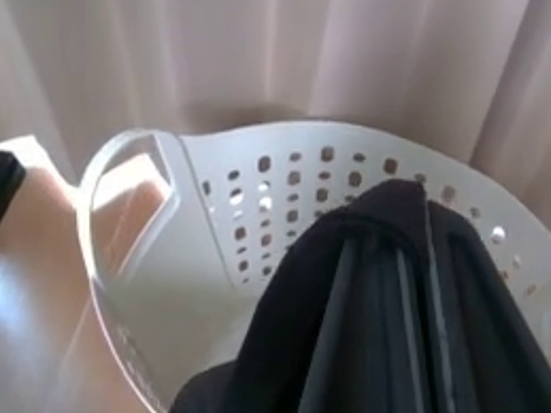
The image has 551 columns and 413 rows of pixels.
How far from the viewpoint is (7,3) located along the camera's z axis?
0.78 m

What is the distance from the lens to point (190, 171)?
0.70 metres

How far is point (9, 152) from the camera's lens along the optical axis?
3.537 feet

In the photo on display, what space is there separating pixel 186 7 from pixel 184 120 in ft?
0.53

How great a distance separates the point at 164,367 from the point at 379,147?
33.8cm

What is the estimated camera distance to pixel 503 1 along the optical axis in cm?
60.7

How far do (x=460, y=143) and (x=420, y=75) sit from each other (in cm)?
8.9

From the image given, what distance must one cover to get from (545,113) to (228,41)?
14.67 inches

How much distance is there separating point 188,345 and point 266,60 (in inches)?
14.02

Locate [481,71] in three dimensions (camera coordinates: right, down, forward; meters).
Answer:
(0.206, -0.134, 0.672)

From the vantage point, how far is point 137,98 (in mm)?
979

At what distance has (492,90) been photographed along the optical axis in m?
0.68

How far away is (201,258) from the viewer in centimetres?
79.1

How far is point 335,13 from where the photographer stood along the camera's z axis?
2.137ft

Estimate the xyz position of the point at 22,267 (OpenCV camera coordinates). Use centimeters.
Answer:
(-34.8, 8.7, 100.4)

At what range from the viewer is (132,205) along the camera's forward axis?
1072mm

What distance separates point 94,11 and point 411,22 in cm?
38.9

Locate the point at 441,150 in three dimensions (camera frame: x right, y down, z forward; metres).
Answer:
(0.191, -0.064, 0.774)
